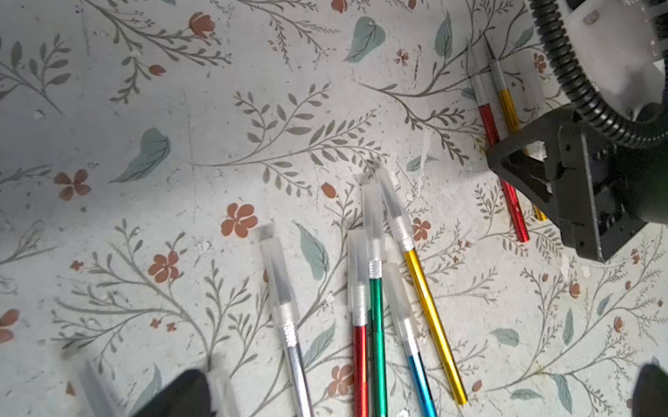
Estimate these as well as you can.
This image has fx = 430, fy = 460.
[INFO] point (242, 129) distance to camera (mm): 229
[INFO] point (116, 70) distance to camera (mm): 211
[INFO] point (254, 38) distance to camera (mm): 231
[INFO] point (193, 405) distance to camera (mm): 102
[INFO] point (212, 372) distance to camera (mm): 222
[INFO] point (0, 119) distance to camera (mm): 198
